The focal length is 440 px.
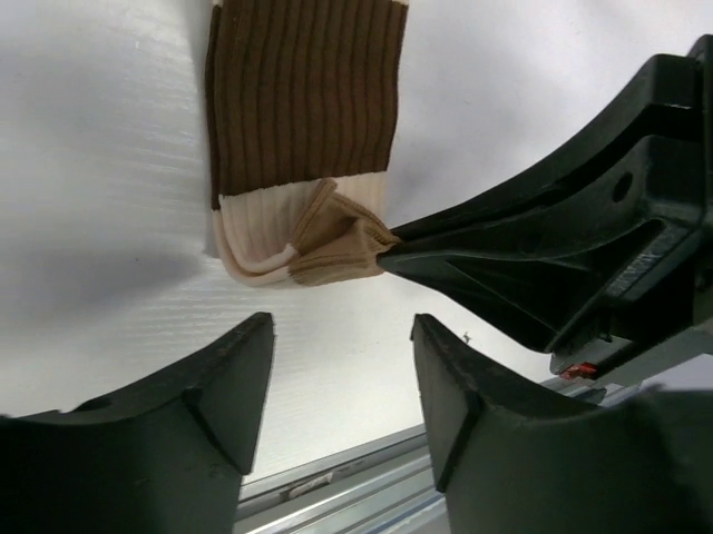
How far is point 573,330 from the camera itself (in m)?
0.151

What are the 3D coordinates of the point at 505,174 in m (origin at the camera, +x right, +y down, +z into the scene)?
(0.086, -0.059, 0.256)

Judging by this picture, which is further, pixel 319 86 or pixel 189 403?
pixel 319 86

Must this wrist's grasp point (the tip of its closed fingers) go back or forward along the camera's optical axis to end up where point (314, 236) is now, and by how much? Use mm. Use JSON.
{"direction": "forward", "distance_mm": 22}

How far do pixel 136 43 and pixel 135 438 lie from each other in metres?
0.111

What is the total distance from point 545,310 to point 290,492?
19.3cm

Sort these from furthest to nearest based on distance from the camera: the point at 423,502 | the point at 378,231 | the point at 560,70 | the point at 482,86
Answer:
the point at 423,502 → the point at 560,70 → the point at 482,86 → the point at 378,231

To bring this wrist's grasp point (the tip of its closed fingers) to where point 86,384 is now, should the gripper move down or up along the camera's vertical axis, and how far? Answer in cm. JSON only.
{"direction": "down", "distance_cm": 2.3}

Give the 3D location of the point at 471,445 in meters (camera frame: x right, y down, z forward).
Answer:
(0.020, 0.031, 0.078)

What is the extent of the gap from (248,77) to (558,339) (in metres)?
0.141

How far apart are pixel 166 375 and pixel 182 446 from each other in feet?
0.065

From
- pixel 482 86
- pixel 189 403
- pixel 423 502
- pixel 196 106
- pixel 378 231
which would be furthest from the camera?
pixel 423 502

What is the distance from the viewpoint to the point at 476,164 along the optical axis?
236 mm

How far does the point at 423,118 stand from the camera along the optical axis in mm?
199

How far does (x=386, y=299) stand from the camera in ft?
0.773

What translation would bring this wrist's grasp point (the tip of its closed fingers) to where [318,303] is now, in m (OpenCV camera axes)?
(-0.014, -0.002, 0.056)

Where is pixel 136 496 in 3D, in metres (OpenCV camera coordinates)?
(-0.033, 0.033, 0.063)

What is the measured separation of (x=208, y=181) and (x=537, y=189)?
0.109 meters

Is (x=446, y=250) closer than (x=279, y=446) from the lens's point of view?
Yes

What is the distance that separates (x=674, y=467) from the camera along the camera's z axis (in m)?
0.033

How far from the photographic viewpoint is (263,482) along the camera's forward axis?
0.779 feet

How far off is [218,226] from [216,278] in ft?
0.072

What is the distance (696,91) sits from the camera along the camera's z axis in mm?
99

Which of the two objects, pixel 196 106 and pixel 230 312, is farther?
pixel 230 312

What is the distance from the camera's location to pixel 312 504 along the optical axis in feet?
0.898

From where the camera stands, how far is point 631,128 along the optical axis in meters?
0.108

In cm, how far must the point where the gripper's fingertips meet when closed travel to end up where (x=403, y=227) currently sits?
5.5
